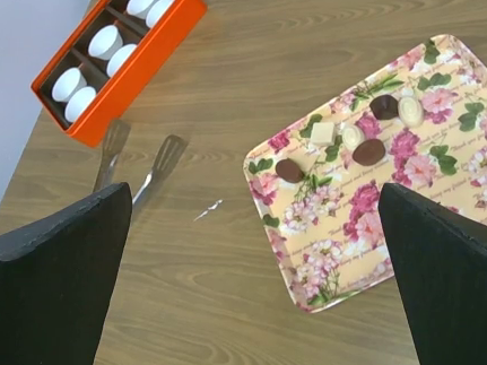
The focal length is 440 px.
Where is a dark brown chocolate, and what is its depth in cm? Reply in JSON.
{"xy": [288, 171], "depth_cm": 53.2}
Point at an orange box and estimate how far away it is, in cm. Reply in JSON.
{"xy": [155, 43], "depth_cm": 72.7}
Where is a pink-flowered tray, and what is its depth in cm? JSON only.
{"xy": [479, 156], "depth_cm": 44.1}
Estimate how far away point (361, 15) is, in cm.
59.5
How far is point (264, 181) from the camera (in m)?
0.55
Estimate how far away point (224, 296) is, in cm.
51.8
